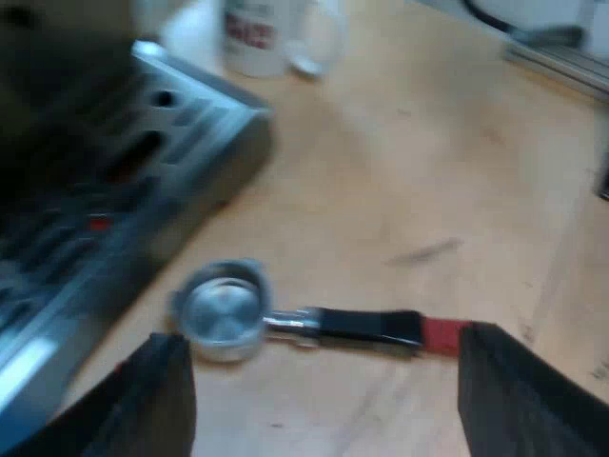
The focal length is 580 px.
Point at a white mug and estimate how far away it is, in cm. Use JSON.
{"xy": [265, 40], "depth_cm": 50.3}
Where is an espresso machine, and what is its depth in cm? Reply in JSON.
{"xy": [127, 143], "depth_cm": 39.2}
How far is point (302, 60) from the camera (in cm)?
53.7
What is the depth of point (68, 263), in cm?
33.5
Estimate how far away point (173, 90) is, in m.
0.427
